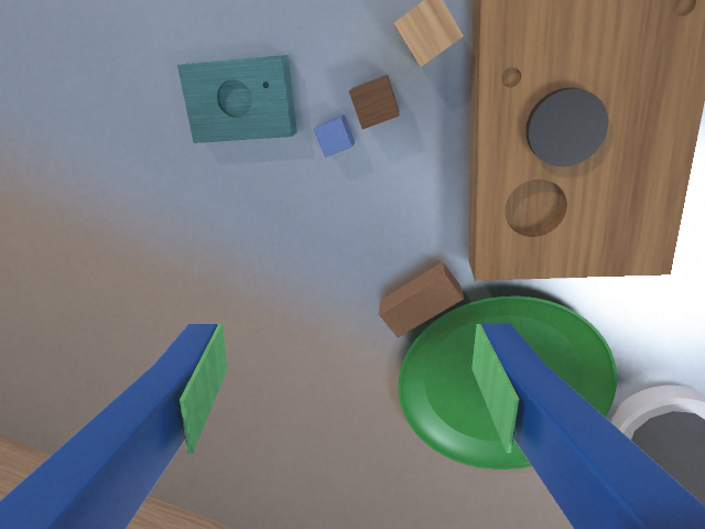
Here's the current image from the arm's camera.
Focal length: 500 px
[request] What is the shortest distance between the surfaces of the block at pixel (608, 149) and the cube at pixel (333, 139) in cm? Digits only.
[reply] 8.2
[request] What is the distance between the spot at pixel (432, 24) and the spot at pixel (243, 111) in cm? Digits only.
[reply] 13.9
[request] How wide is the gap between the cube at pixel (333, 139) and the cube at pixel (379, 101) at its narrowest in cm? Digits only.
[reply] 1.1
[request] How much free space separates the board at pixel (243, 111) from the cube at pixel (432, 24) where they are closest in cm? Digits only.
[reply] 7.5
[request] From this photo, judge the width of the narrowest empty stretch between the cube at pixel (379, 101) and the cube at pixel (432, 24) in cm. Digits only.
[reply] 2.1
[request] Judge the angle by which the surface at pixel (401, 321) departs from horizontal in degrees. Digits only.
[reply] 0
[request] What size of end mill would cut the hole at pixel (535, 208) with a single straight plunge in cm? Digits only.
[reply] 4.0
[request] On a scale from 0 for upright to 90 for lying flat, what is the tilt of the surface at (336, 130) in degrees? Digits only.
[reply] 90
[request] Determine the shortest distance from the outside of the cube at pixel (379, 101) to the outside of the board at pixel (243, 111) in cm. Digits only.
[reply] 4.3
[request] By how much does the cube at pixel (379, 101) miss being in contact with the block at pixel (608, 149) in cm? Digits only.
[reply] 5.0
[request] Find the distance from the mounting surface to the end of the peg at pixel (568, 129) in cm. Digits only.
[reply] 0.8
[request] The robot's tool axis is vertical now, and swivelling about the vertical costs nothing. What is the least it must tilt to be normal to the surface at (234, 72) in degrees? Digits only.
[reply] 0
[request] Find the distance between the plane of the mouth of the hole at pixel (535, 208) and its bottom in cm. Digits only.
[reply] 1.0
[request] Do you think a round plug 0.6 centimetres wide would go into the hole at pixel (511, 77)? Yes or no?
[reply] yes
